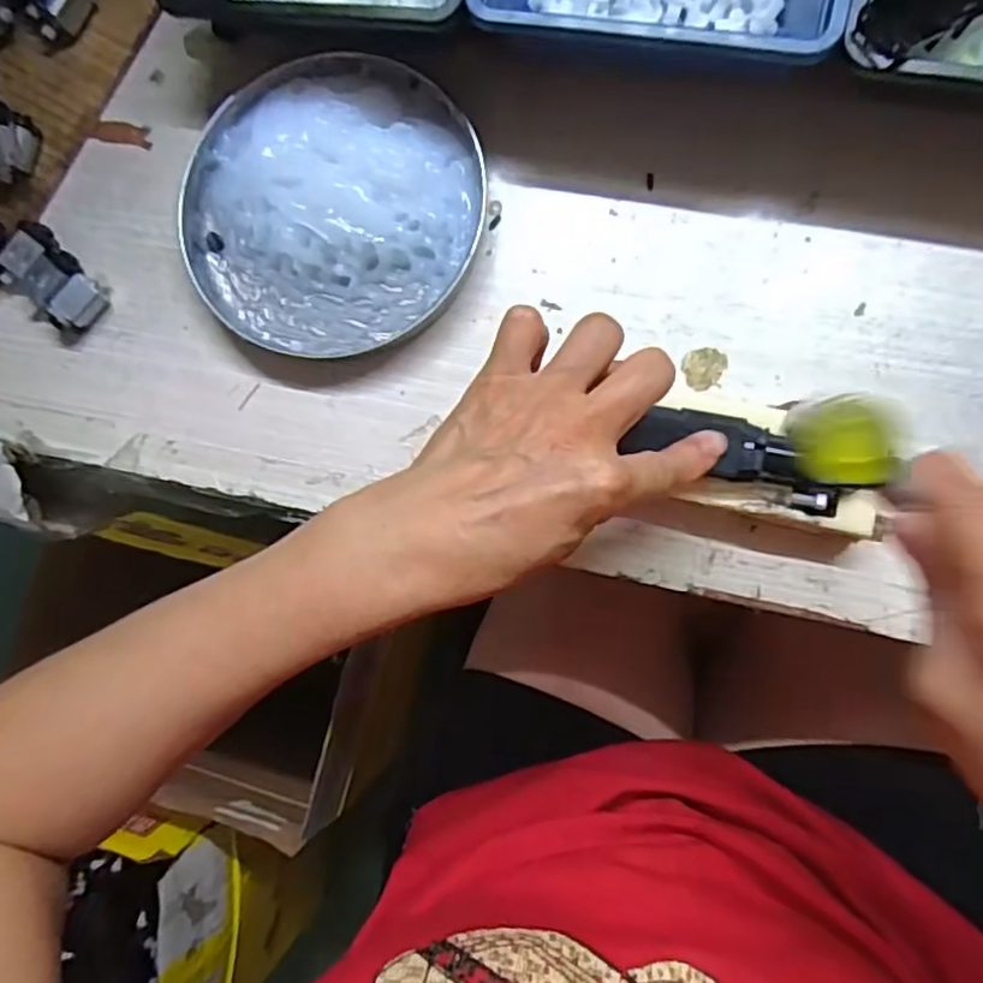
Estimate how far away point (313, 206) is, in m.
0.337
